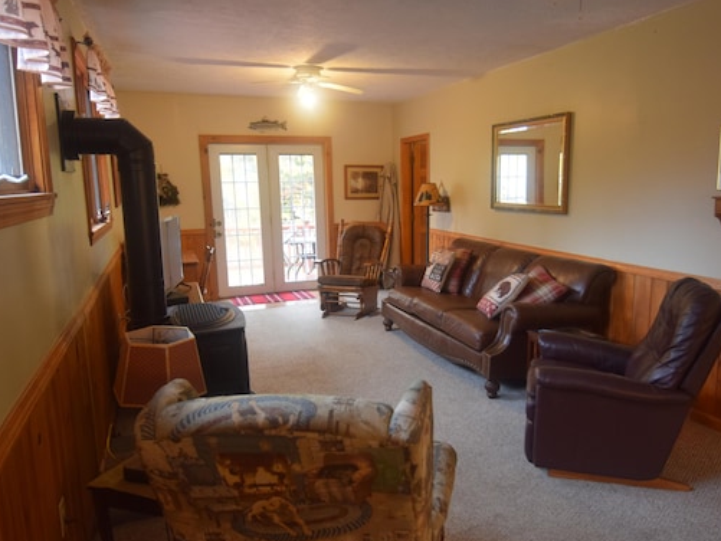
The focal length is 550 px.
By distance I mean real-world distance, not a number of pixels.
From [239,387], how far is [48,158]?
1650 millimetres

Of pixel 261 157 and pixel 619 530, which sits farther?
pixel 261 157

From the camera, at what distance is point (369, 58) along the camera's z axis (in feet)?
15.6

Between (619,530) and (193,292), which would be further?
(193,292)

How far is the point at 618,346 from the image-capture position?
3.10 metres

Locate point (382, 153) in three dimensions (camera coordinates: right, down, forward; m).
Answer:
(0.32, -1.66, 7.84)

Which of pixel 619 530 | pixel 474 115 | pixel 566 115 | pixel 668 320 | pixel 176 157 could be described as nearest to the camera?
pixel 619 530

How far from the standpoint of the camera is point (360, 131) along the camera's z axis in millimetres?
7692

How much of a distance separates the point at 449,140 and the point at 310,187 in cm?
217

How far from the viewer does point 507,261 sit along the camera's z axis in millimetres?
4737

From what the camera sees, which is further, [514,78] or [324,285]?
[324,285]

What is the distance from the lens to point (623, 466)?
2.56 m

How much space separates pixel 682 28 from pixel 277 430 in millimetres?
3539

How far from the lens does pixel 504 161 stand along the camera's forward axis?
5226mm

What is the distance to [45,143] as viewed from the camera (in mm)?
2180

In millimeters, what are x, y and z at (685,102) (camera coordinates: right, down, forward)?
(2017, -1040, 3315)

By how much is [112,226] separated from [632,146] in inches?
162

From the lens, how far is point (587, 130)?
13.6ft

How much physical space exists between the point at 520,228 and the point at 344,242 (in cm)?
239

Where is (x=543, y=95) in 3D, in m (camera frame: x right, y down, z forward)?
(1.56, -1.49, 4.63)

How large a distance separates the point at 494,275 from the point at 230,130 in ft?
13.4

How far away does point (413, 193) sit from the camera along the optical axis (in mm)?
7619

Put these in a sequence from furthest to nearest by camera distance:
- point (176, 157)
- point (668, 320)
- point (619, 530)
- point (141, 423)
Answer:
point (176, 157), point (668, 320), point (619, 530), point (141, 423)
